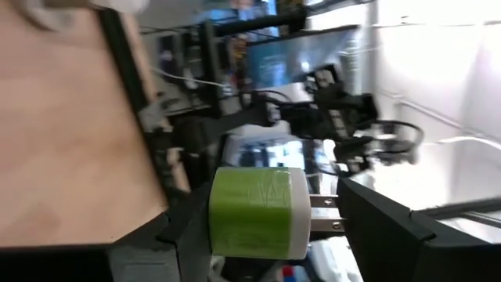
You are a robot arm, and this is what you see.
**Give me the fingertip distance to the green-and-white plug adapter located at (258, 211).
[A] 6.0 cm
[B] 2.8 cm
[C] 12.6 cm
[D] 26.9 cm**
[B] 2.8 cm

